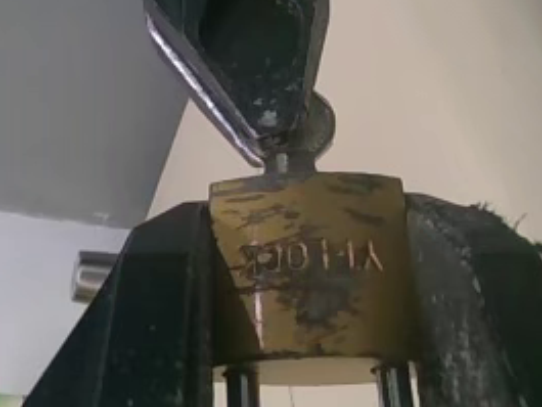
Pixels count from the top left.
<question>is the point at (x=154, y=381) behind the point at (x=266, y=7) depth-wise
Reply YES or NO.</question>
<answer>NO</answer>
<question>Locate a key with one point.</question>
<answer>(x=287, y=150)</answer>
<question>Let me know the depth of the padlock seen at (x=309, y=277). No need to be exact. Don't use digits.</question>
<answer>Nine centimetres</answer>
